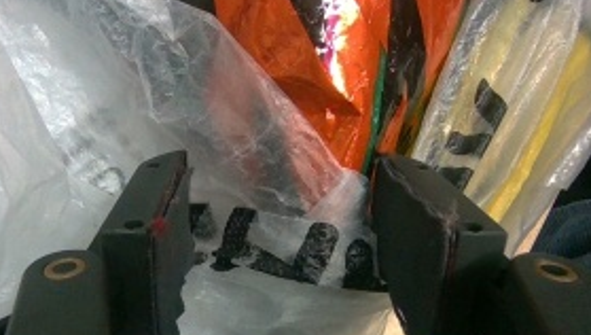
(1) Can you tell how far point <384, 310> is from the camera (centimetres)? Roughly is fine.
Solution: 10
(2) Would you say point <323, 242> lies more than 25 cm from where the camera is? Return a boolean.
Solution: false
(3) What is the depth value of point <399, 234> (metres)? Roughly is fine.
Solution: 0.09
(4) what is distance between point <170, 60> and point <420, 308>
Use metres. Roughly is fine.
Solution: 0.08
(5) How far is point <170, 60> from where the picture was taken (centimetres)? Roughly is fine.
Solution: 11
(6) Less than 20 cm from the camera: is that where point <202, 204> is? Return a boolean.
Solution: true
